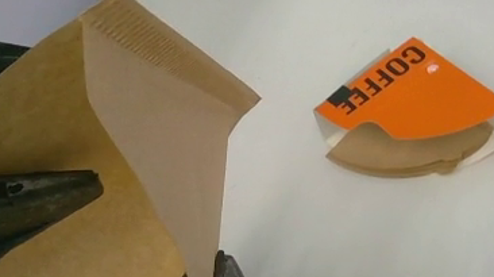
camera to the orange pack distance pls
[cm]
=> 48.8 cm
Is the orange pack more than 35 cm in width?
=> No
